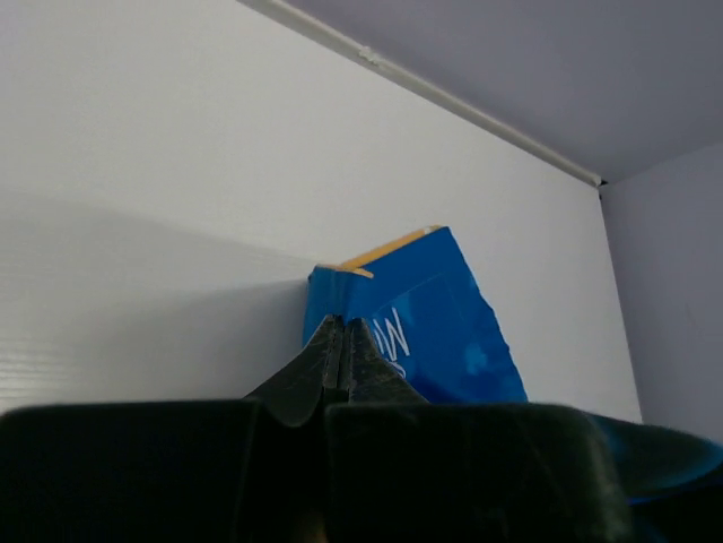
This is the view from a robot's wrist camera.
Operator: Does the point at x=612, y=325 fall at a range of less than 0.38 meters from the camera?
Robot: no
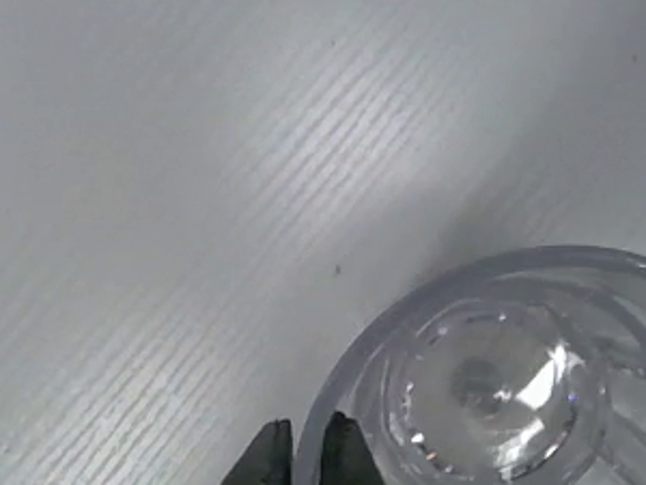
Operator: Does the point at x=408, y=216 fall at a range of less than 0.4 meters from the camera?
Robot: yes
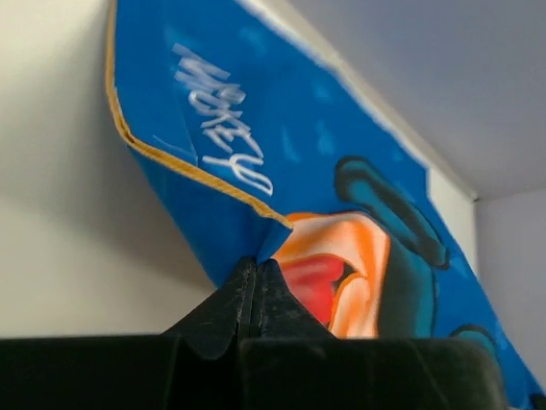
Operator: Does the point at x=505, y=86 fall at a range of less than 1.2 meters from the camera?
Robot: yes
